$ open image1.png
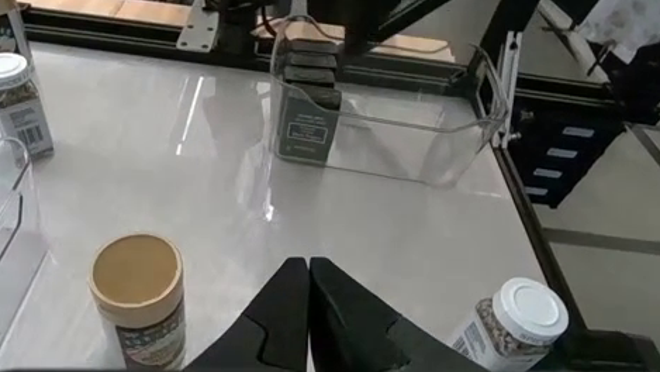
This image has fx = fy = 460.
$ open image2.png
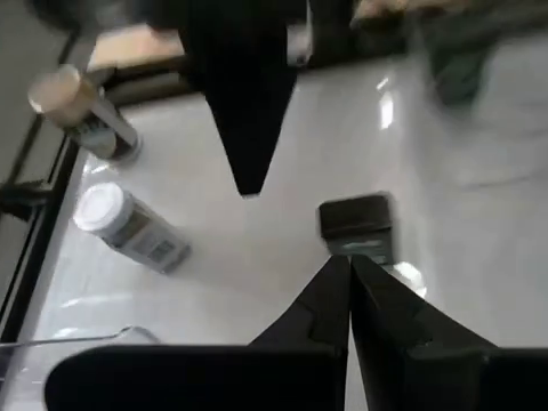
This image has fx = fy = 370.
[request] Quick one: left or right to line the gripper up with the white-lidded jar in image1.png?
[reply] right
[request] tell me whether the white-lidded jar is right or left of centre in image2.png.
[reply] left
